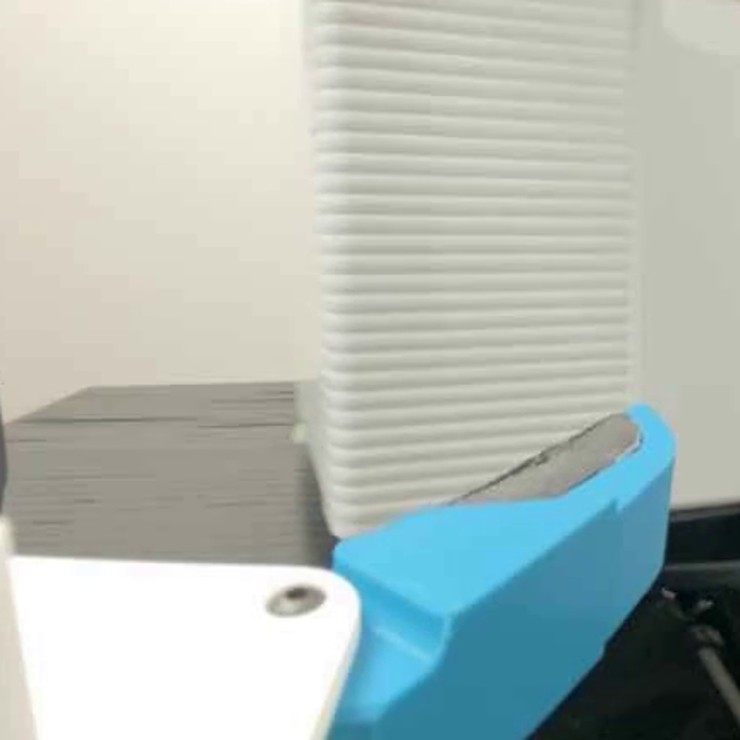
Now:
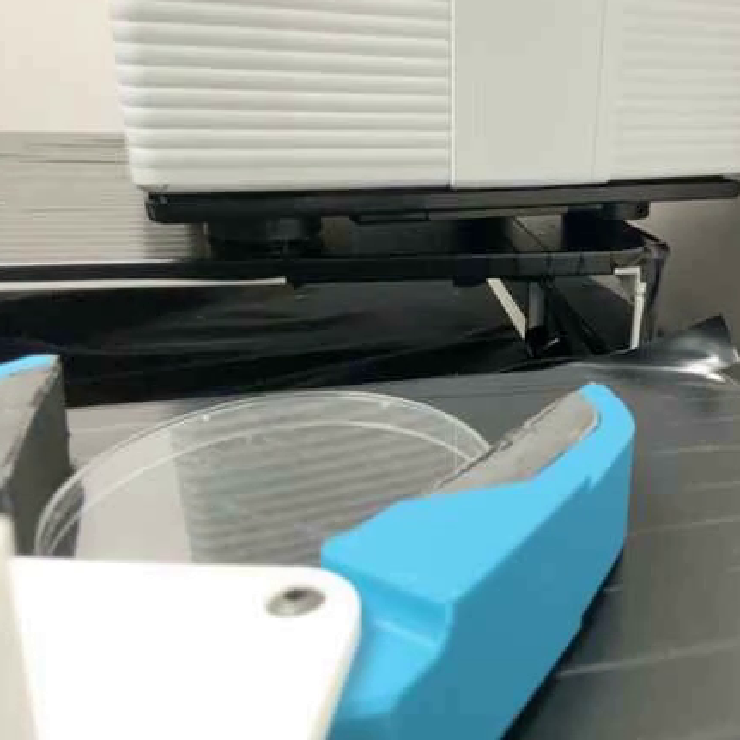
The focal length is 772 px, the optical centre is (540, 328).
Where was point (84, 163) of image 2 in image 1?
[254, 428]
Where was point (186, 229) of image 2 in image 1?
hidden
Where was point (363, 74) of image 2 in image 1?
[554, 415]
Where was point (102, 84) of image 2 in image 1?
[265, 337]
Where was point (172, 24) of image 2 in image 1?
[389, 390]
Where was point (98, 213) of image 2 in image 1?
[278, 505]
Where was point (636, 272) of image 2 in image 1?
out of view
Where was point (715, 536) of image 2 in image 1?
out of view
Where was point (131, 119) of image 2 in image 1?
[346, 475]
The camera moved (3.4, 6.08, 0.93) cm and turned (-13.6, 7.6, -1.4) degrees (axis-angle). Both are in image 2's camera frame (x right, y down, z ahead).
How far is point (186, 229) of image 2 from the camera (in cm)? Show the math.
Same point in image 1: hidden, so can't triangulate
Depth ≈ 43.5 cm
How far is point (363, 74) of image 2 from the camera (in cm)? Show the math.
Same point in image 1: (554, 415)
Lens distortion: small
Corrected for the turn = (554, 415) rotated by (13.6, -7.6, 1.4) degrees = (451, 230)
Disparity in y = 230 - 74 = 156 px
Pixels from centre = 230 - 328 = -98 px
Depth = (focal length × move down - pixels from centre × move ahead) / disparity = (772 × 6.08 - (-98) × 0.93) / 156 = (4693.76 - (-91.14)) / 156 = 4784.9 / 156 = 30.7 cm
